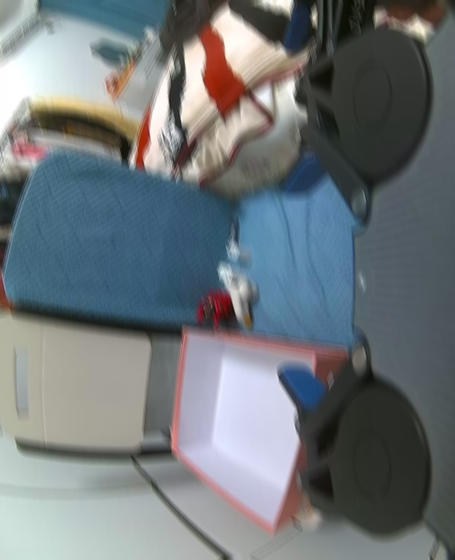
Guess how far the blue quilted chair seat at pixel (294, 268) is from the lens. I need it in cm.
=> Approximately 49.5cm.
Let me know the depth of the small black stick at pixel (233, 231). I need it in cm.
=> Approximately 66.8cm.
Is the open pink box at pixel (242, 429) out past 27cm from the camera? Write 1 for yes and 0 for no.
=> 1
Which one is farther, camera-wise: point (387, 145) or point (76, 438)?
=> Point (76, 438).
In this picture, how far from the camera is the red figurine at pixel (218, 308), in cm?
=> Approximately 55.7cm.
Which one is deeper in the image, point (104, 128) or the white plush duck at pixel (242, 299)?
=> Point (104, 128).
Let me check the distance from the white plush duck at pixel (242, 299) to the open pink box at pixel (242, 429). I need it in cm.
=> Approximately 29.1cm.
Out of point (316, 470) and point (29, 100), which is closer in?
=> Point (316, 470).
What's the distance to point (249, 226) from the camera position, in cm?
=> Approximately 63.3cm.
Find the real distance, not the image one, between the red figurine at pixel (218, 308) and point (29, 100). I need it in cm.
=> Approximately 253.4cm.
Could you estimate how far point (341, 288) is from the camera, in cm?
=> Approximately 40.6cm.
